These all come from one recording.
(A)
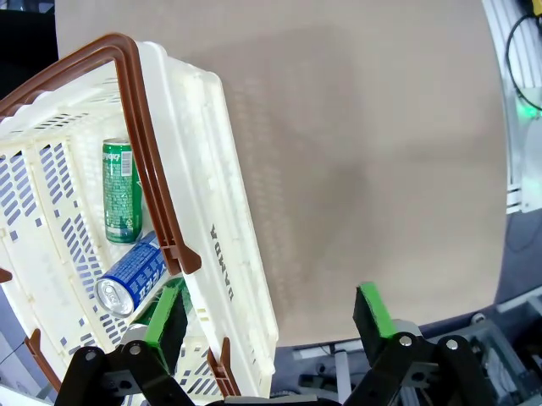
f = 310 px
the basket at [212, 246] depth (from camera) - 22.8 cm
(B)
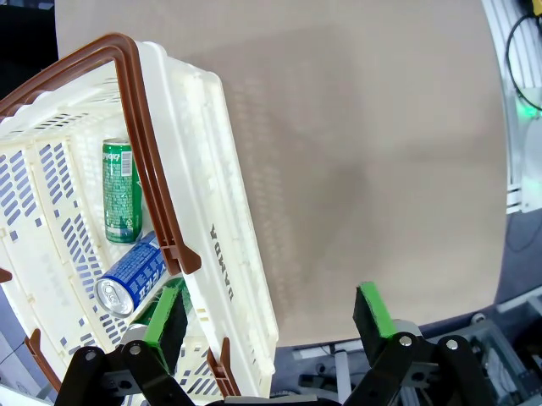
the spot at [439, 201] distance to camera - 35.1 cm
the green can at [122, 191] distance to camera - 34.3 cm
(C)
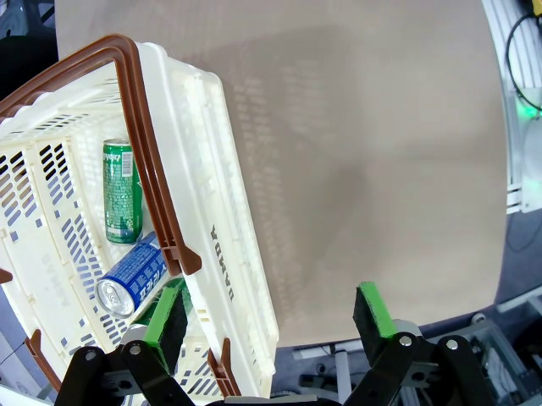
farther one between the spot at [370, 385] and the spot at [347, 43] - the spot at [347, 43]
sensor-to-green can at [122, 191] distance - 34.3 cm
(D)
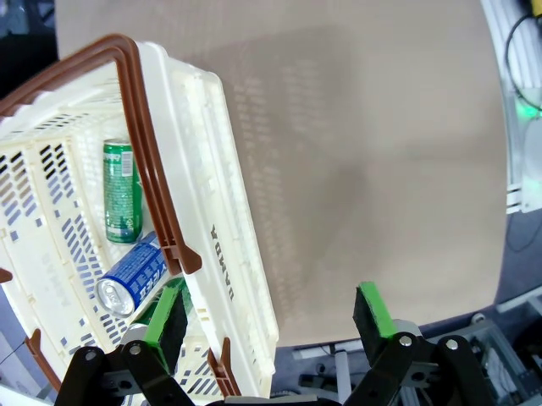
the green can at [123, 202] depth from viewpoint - 34.8 cm
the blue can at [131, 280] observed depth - 29.5 cm
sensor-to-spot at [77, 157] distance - 38.3 cm
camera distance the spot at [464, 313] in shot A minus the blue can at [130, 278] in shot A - 9.8 cm
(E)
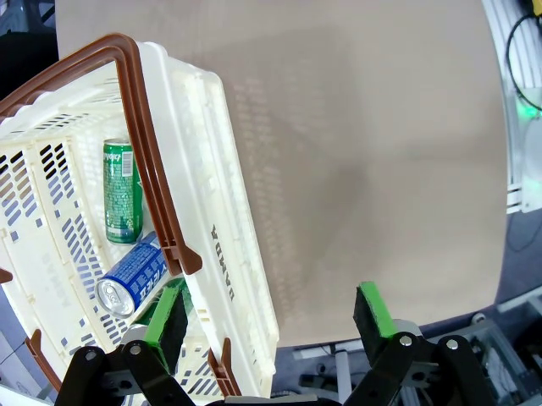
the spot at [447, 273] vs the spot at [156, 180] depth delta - 21.2 cm
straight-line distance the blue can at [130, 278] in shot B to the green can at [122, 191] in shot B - 11.0 cm
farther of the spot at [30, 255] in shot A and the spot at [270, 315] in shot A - the spot at [270, 315] in shot A
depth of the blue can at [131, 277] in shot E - 29.8 cm
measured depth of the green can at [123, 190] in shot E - 34.3 cm
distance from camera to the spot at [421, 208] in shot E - 35.7 cm
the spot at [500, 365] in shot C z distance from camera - 103.0 cm
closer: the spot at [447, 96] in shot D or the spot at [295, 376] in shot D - the spot at [447, 96] in shot D
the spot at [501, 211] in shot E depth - 34.3 cm
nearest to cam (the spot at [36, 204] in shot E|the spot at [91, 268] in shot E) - the spot at [36, 204] in shot E
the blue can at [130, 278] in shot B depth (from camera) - 29.7 cm
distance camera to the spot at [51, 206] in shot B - 32.7 cm
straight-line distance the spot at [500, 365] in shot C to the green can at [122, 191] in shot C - 165.6 cm
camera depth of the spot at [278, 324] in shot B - 42.9 cm
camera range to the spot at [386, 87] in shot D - 31.9 cm
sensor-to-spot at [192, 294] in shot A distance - 19.7 cm
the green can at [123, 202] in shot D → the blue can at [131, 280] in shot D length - 10.4 cm
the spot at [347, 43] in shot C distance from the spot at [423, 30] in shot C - 10.0 cm
